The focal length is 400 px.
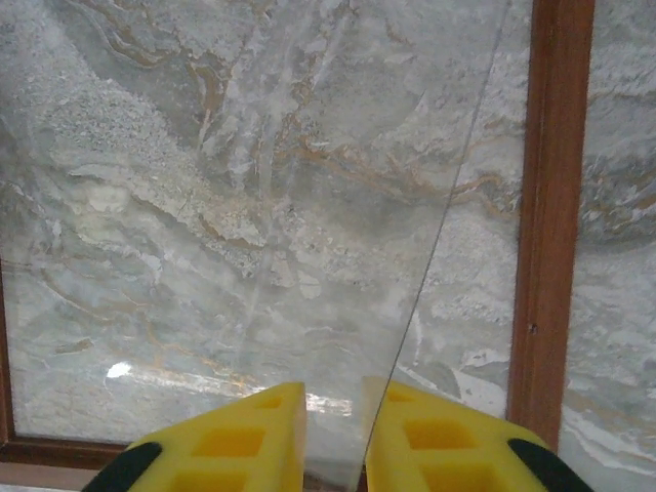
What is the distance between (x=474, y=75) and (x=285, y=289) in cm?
14.7

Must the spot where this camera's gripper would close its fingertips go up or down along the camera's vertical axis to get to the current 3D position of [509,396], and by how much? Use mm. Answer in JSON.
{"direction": "down", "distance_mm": 45}

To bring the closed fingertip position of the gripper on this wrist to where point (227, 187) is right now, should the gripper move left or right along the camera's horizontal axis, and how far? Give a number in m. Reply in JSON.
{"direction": "left", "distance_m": 0.057}

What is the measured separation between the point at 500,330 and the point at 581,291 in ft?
0.148

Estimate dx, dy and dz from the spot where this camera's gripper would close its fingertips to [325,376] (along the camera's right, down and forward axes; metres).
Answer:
(-0.003, 0.037, 0.130)

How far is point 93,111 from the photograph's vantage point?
0.221m

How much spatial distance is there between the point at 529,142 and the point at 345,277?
0.115 metres

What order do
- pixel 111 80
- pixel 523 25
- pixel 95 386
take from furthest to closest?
pixel 95 386, pixel 111 80, pixel 523 25

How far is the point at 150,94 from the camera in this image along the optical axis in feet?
0.711

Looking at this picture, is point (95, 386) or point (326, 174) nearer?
point (326, 174)

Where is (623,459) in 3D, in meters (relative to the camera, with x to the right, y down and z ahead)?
(0.156, 0.113, 0.210)

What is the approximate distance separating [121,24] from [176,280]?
142 mm

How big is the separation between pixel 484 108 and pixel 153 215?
7.31 inches

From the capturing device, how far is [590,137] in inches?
7.70

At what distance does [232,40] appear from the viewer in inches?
8.23

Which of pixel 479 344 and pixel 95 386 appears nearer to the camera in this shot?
pixel 479 344

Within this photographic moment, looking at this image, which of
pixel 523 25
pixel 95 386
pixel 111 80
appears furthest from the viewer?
pixel 95 386

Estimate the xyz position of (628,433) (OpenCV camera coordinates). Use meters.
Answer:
(0.158, 0.098, 0.209)

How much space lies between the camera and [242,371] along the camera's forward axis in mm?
228

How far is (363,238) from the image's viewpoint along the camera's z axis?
0.213m

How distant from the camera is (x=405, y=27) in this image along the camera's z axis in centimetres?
19.9

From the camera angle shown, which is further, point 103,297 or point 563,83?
point 103,297

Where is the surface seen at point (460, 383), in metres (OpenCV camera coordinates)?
(0.071, 0.074, 0.216)

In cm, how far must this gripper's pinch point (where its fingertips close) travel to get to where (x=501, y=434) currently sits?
4.0

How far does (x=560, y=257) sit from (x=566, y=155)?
0.050 m

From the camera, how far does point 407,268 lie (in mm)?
212

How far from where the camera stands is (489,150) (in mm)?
201
